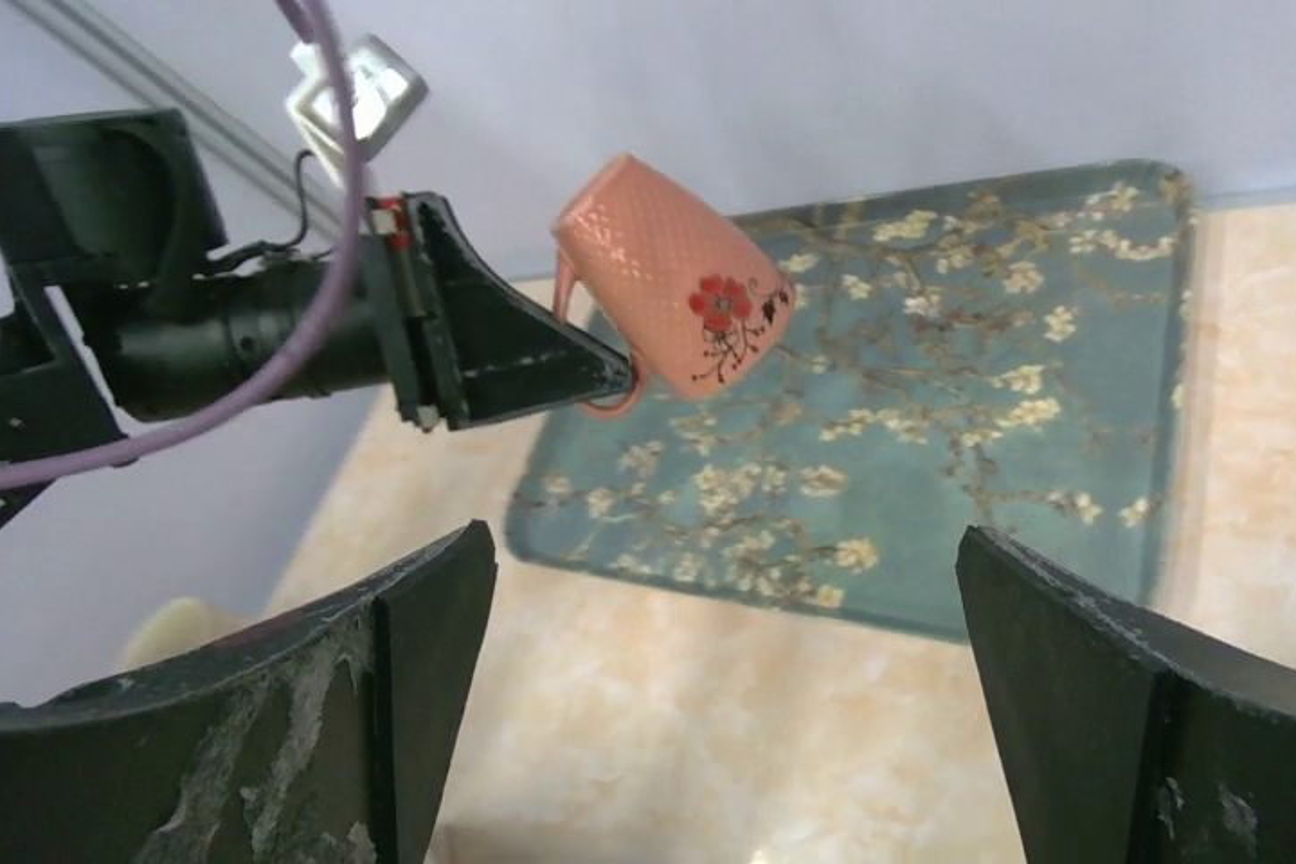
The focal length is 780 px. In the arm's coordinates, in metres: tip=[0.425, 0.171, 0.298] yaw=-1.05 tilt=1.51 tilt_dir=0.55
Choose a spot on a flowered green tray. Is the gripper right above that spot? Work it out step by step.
Flowered green tray: pixel (962, 396)
Spot straight below the gripper: (1034, 809)
Error right in the picture ≈ 0.010 m, after correcting for the viewing angle (in raw pixels, the point is left of the landing spot)
Error up in the picture ≈ 0.221 m
Picture right, in the arm's axes = (cos(yaw), sin(yaw)) = (cos(-1.05), sin(-1.05)) = (0.498, -0.867)
Picture up, in the arm's axes = (-sin(yaw), cos(yaw)) = (0.867, 0.498)
Move = error right × picture right + error up × picture up = 0.010 × (0.498, -0.867) + 0.221 × (0.867, 0.498) = (0.197, 0.101) m
Target = tip + move = (0.425, 0.171) + (0.197, 0.101) = (0.622, 0.272) m
Length of the move = √(0.197² + 0.101²) = 0.221 m
Lined up (within 0.02 m)? 0.221 ≥ 0.02, so no
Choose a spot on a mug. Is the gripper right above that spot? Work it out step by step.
Mug: pixel (692, 292)
Spot straight below the gripper: (1034, 809)
Error right in the picture ≈ -0.069 m
Error up in the picture ≈ 0.189 m
Picture right, in the arm's axes = (cos(yaw), sin(yaw)) = (cos(-1.05), sin(-1.05)) = (0.498, -0.867)
Picture up, in the arm's axes = (-sin(yaw), cos(yaw)) = (0.867, 0.498)
Move = error right × picture right + error up × picture up = -0.069 × (0.498, -0.867) + 0.189 × (0.867, 0.498) = (0.130, 0.154) m
Target = tip + move = (0.425, 0.171) + (0.130, 0.154) = (0.555, 0.325) m
Length of the move = √(0.130² + 0.154²) = 0.202 m
Lined up (within 0.02 m)? 0.202 ≥ 0.02, so no
